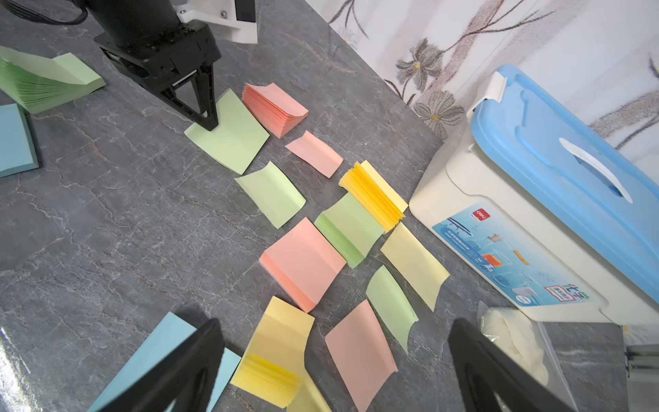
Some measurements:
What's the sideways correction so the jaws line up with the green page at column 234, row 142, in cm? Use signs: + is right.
-14.4
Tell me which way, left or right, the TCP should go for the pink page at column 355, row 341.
right
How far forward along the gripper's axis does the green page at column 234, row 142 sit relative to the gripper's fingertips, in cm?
26.0
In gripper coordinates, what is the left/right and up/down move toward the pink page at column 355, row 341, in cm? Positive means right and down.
(2.2, 16.6)
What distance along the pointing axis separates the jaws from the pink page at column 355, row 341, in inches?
4.3
